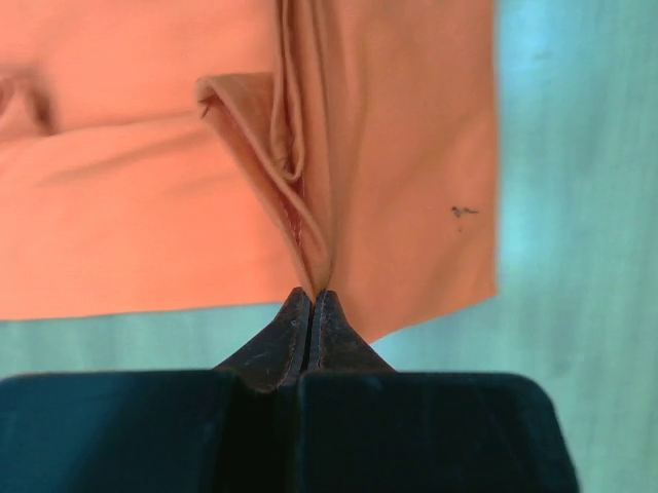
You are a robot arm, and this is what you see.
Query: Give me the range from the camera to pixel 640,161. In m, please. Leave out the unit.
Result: 0.199
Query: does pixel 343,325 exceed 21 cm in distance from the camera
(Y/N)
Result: N
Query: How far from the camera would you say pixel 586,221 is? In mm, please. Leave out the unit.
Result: 208
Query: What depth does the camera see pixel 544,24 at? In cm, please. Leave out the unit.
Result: 19.3
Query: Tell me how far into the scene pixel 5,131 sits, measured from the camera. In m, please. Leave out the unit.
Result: 0.232
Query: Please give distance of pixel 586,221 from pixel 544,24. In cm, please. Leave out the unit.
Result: 10.0
